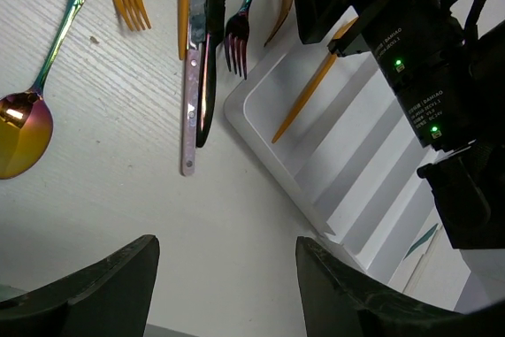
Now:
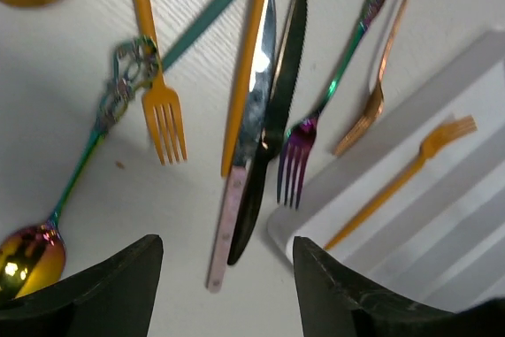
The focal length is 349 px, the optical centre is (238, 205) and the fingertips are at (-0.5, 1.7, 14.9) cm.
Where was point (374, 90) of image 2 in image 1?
out of view
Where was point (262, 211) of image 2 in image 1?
[217, 97]
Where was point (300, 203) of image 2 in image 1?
[247, 85]
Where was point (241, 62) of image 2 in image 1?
out of view
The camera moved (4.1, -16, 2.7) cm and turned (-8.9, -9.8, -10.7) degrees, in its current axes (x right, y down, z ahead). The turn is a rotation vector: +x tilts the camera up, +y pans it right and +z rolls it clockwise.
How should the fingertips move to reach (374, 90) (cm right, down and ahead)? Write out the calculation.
Match in image 1: out of view, so can't triangulate
Depth by eye ≈ 26.8 cm
Right of the camera ≈ 10.6 cm
Down from the camera ≈ -8.9 cm
From the fingertips = (right, down, depth) - fingertips = (10.6, -8.9, 26.8) - (-0.5, 1.7, 14.9) = (11.1, -10.6, 11.9) cm
Between the fingers? no
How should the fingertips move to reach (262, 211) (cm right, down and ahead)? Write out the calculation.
Match in image 1: (217, 97)
Lens distortion: small
Corrected for the turn = (217, 97) rotated by (8.9, 9.8, 10.7) degrees = (305, 36)
Shift in y = 36 - 211 = -175 px
Pixels from centre = 36 - 205 = -169 px
Depth = (focal length × move down - pixels from centre × move ahead) / shift = (349 × (-16) - (-169) × 2.7) / (-175) = (-5584 - (-456.3)) / (-175) = -5127.7 / (-175) = 29.3 cm
Right of the camera = (x - centre x) × depth / focal length = (262 - 238) × 29.3 / 349 = 2.0 cm
Down from the camera = (y - centre y) × depth / focal length = (211 - 205) × 29.3 / 349 = 0.5 cm
From the fingertips = (right, down, depth) - fingertips = (2.0, 0.5, 29.3) - (-0.5, 1.7, 14.9) = (2.5, -1.2, 14.4) cm
Between the fingers? no
